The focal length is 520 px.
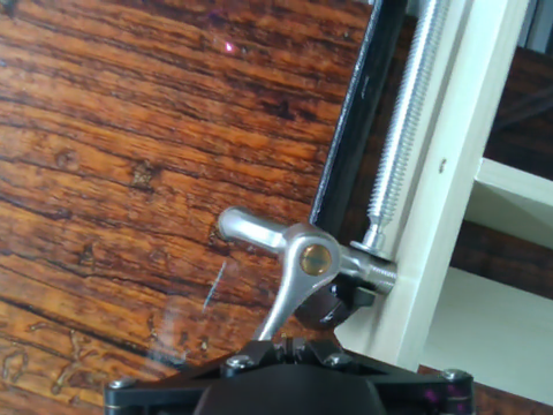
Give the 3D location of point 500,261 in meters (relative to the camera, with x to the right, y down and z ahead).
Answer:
(0.183, 0.044, 0.420)

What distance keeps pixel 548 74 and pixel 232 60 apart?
260mm

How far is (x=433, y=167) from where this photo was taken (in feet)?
0.93

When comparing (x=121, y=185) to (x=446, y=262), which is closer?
(x=446, y=262)

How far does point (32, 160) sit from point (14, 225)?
5.3 centimetres

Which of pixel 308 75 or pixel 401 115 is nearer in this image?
pixel 401 115

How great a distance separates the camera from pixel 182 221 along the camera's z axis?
16.73 inches

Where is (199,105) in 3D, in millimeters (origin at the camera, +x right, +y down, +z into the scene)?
(-62, -83, 425)

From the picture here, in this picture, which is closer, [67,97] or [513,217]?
[513,217]

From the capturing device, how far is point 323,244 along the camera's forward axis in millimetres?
245

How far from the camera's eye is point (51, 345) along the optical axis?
1.396ft

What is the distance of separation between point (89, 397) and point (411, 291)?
0.962 ft

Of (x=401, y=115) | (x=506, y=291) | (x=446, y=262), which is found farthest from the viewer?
(x=506, y=291)

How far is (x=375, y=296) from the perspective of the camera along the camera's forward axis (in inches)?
11.66

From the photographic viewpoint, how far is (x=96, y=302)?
42.5cm

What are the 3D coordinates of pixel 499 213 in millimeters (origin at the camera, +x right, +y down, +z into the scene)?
(144, 4, 331)

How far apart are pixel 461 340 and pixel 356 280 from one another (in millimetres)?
166

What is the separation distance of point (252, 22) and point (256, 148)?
0.334 feet

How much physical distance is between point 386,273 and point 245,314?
166mm

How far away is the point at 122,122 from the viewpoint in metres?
0.42

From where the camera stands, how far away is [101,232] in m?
0.43

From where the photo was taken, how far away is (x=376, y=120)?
406 millimetres

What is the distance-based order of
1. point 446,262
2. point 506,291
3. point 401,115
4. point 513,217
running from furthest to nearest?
point 506,291 → point 513,217 → point 401,115 → point 446,262
